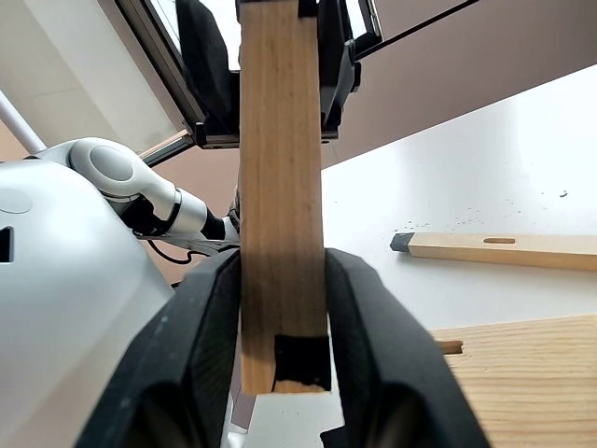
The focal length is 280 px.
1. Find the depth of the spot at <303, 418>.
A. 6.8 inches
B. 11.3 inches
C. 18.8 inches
B.
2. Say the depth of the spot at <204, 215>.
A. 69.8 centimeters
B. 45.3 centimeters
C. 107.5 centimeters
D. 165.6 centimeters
B.
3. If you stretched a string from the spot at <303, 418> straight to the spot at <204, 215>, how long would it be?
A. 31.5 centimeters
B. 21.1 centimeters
A.
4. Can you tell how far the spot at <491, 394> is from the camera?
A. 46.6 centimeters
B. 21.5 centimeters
B.
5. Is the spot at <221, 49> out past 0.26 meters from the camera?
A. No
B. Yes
A.
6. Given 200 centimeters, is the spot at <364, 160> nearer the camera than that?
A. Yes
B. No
A.
